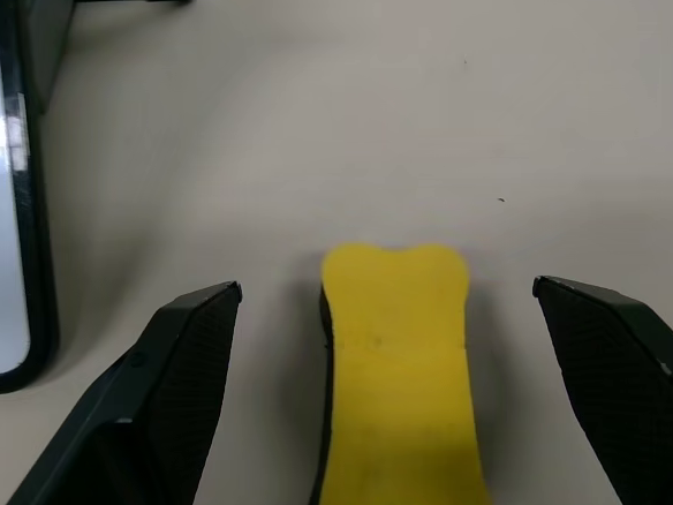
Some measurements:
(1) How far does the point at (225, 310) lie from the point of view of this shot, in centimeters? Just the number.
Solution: 9.2
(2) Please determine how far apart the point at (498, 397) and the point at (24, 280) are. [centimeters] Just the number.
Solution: 11.5
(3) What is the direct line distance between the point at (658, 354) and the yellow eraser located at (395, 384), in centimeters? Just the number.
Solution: 5.0
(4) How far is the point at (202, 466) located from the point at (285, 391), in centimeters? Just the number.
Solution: 3.6
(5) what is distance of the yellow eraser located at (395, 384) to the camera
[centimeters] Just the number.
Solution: 9.9
